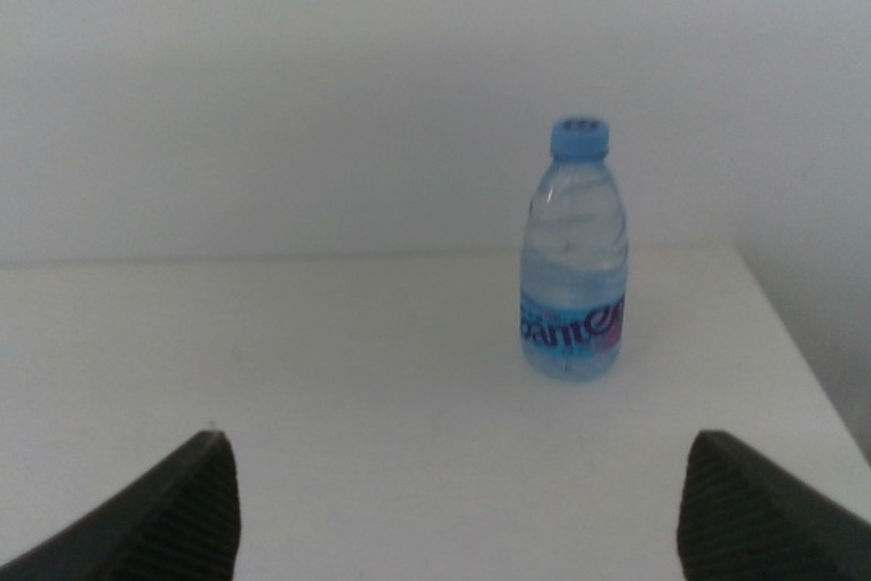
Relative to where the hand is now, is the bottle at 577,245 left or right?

Right, I think.

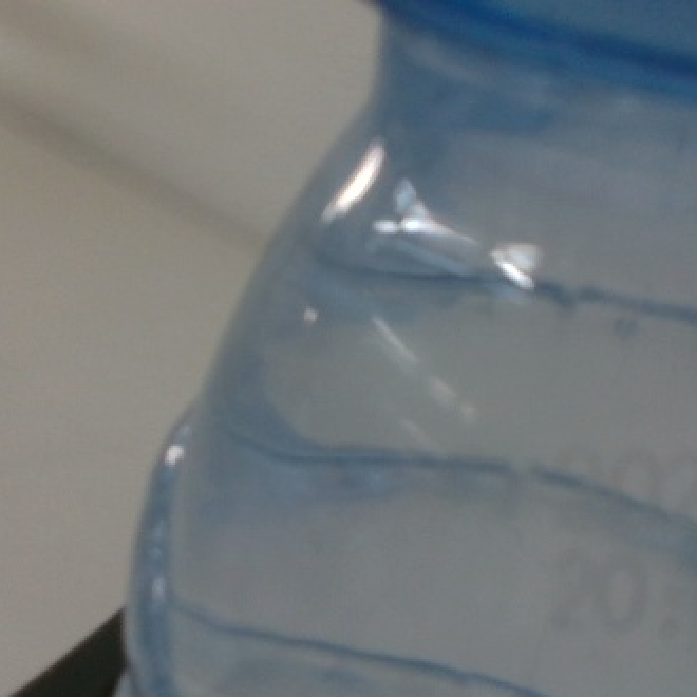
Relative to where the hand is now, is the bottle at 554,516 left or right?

Right, I think.

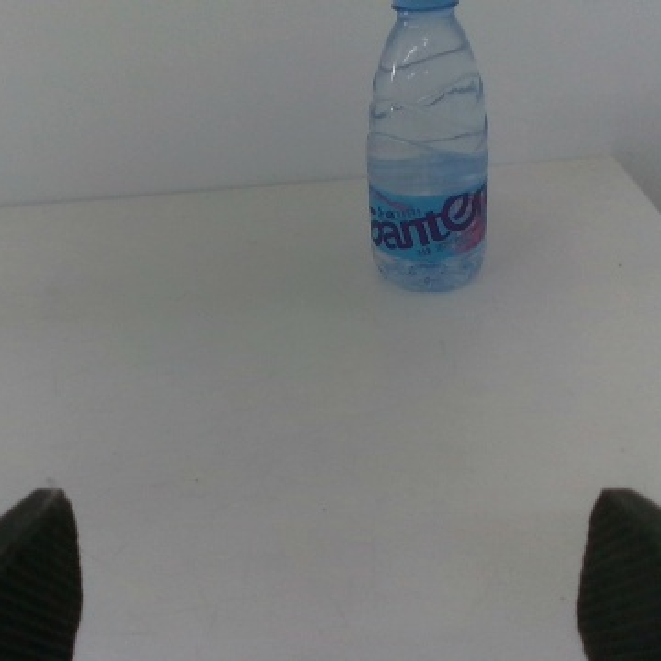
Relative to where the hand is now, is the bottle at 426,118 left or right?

Right, I think.

